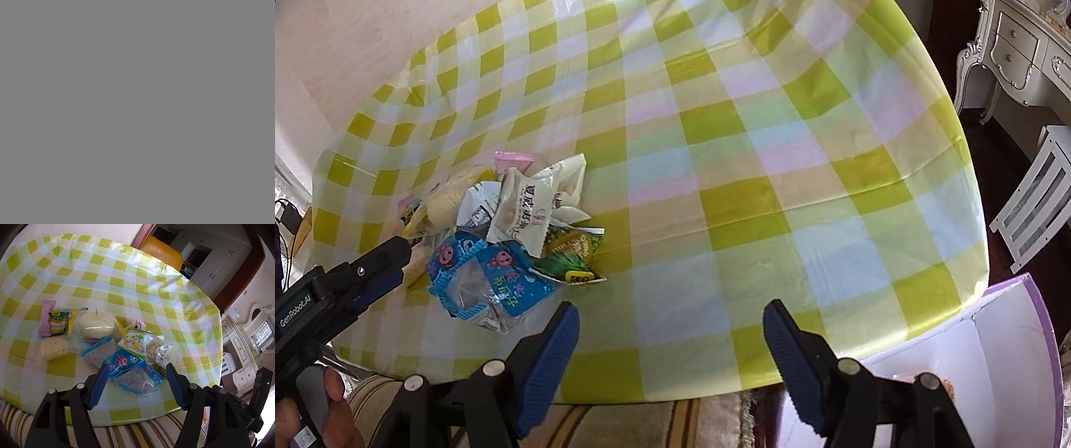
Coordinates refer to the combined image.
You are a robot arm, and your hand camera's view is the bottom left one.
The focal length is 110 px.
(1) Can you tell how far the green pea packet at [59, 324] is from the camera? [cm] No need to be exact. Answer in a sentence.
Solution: The camera sees the green pea packet at [59, 324] at a depth of 16 cm.
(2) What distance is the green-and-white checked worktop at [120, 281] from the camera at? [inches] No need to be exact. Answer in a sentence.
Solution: The depth of the green-and-white checked worktop at [120, 281] is 15 in.
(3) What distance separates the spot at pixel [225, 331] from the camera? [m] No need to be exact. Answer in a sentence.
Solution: From where the picture was taken, the spot at pixel [225, 331] is about 1.07 m away.
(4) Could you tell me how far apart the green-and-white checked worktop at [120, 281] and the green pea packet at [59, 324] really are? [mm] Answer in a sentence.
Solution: From the green-and-white checked worktop at [120, 281] to the green pea packet at [59, 324] it is 312 mm.
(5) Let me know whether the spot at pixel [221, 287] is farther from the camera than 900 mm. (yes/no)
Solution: Yes
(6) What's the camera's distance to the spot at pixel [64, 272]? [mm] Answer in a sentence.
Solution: The z-distance from the camera to the spot at pixel [64, 272] is 268 mm.
